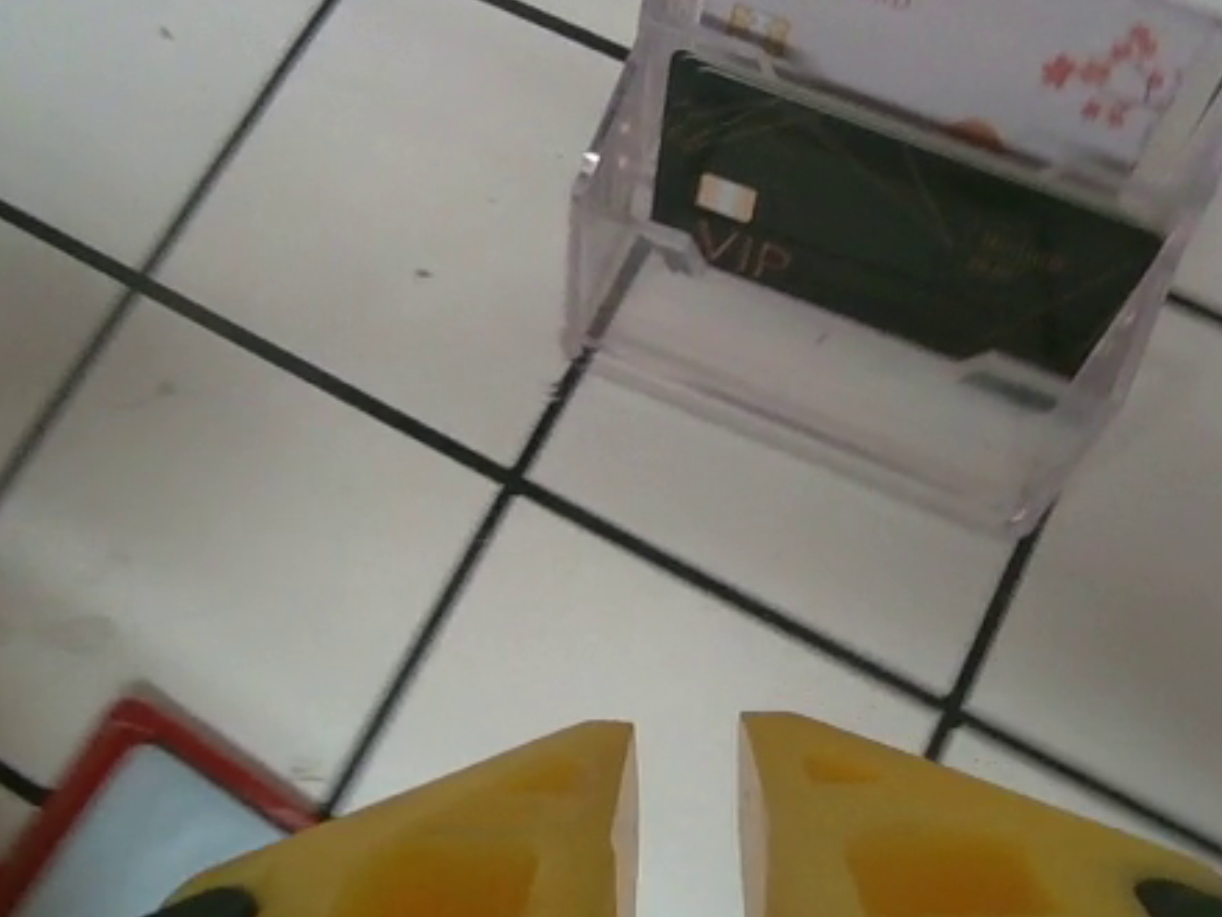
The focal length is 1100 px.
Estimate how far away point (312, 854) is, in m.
0.068
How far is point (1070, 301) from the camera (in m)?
0.199
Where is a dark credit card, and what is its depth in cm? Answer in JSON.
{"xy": [804, 201], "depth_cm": 20.8}
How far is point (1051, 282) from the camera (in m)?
0.198
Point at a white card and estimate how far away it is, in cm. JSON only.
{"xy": [1031, 56], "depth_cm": 19.7}
